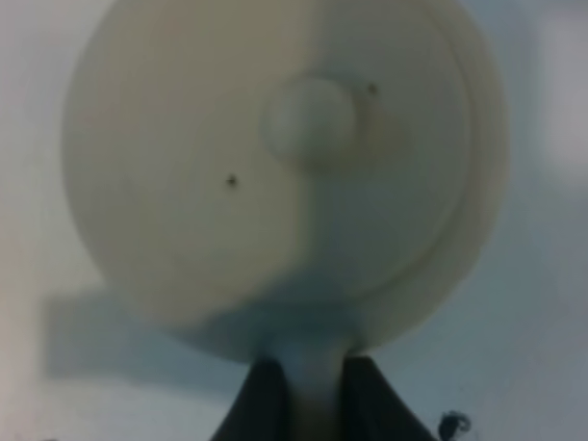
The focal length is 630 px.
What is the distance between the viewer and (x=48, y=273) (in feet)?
0.514

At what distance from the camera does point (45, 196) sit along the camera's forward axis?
15.6 centimetres

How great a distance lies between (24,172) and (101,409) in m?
0.062

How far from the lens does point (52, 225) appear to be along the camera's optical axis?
156mm

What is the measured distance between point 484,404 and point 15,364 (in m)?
0.123

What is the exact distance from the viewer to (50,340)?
158mm

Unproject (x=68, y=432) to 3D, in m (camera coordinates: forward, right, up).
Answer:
(0.159, -0.057, -0.053)

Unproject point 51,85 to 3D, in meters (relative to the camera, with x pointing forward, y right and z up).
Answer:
(0.155, -0.059, 0.033)

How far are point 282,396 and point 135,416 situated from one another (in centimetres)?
7.5

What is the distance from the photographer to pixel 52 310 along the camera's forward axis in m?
0.157

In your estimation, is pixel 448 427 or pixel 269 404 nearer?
pixel 269 404

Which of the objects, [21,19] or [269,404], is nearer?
[269,404]

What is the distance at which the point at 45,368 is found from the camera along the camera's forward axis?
158 millimetres

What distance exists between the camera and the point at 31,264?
0.513 feet

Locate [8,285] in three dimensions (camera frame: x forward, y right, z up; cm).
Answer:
(15.6, -7.0, -1.6)

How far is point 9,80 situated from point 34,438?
88 mm

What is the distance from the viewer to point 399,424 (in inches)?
3.55

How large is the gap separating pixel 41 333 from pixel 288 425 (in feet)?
0.265

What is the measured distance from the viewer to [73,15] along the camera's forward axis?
155 millimetres
